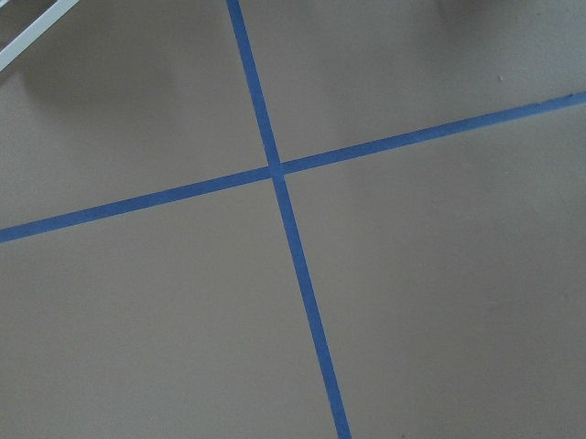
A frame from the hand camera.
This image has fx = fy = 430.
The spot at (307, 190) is 0 centimetres above the work surface.
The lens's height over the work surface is 34 centimetres.
